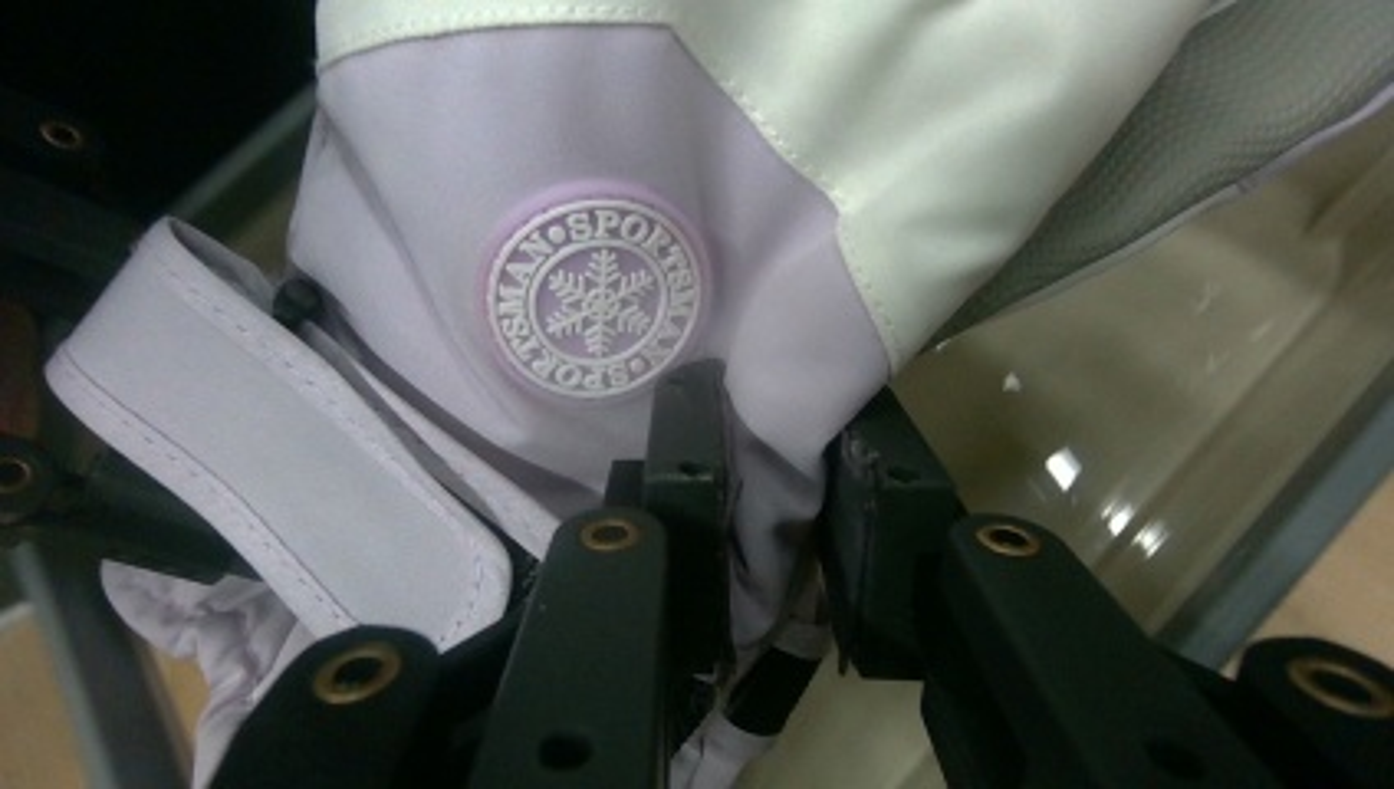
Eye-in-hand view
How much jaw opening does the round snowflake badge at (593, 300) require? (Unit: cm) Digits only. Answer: 2.6
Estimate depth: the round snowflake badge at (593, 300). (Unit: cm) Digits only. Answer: 8.6
